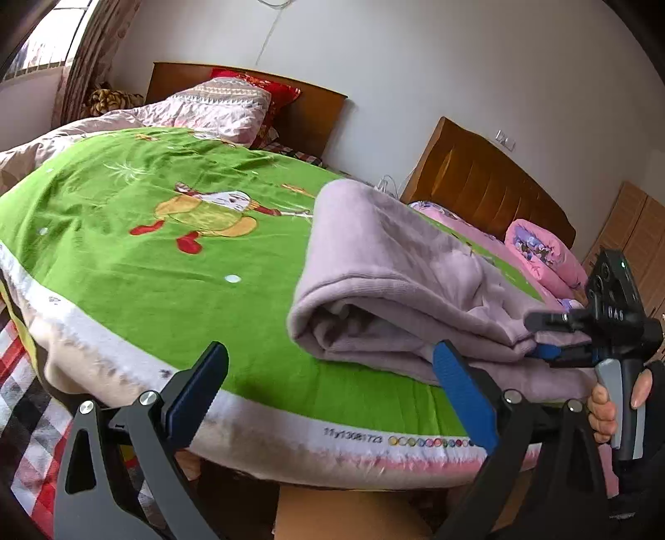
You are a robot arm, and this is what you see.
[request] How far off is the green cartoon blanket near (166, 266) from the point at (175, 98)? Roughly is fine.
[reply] approx. 56 in
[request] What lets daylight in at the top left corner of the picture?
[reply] A window
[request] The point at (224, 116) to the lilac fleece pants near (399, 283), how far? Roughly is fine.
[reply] approx. 48 in
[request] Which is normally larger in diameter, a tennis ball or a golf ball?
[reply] A tennis ball is normally larger in diameter than a golf ball.
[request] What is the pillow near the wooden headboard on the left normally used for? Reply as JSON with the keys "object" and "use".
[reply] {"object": "pillow", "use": "supporting the head while resting or sleeping"}
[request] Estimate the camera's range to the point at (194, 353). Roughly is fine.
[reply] approx. 5 in
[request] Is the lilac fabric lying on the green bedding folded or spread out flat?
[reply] The lilac fabric is folded.
